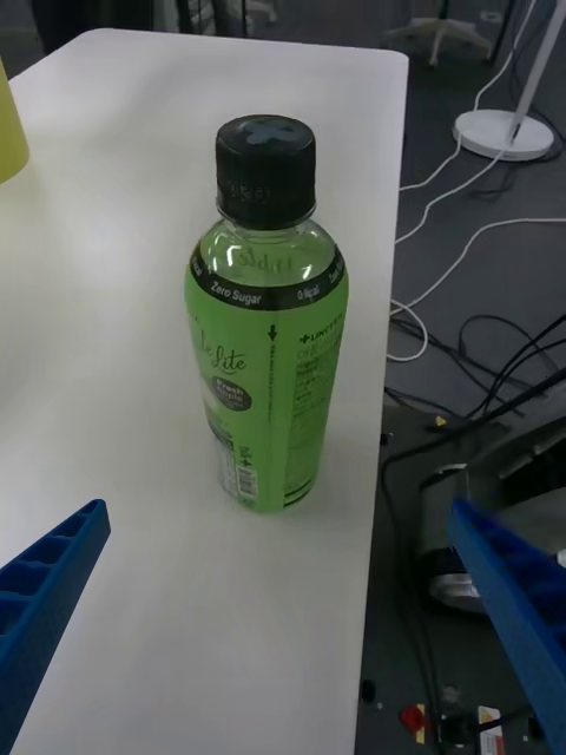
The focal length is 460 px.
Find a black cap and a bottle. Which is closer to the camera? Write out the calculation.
Black cap: pixel (258, 171), depth ≈ 13.1 cm
Bottle: pixel (265, 302), depth ≈ 15.4 cm
Comparison: 13.1 < 15.4
Closer: black cap
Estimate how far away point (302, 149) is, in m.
0.130
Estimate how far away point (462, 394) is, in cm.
126.6
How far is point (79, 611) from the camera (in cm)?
24.5
